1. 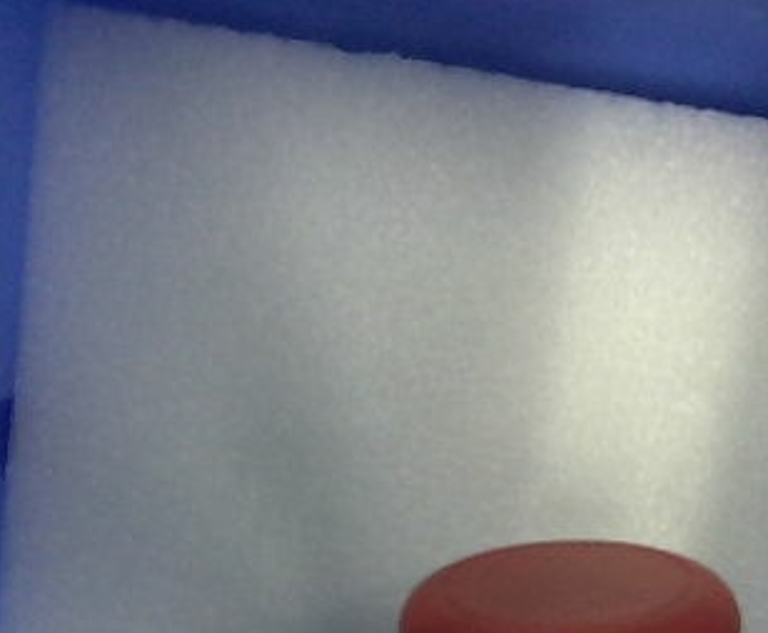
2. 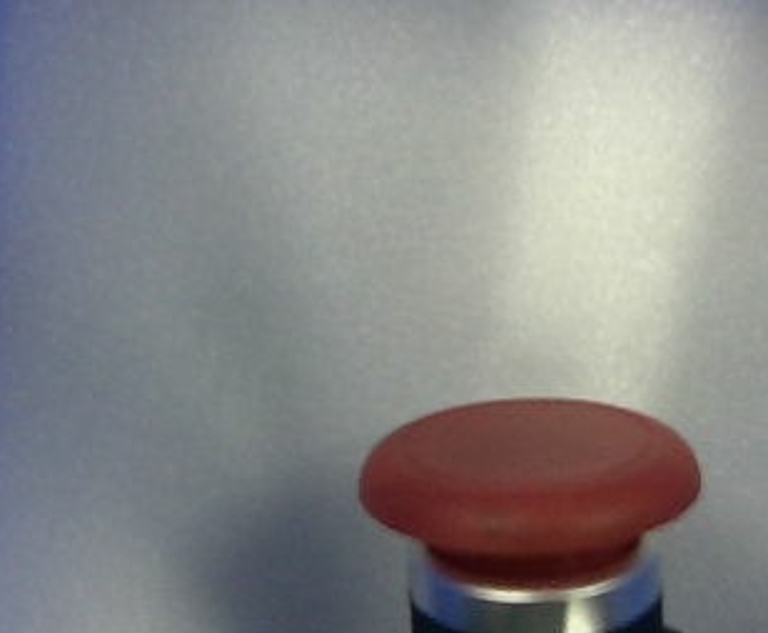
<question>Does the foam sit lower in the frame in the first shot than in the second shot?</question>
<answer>Yes.</answer>
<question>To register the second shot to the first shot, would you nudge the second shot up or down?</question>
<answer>Down.</answer>
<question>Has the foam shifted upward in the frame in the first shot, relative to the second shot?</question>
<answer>No.</answer>
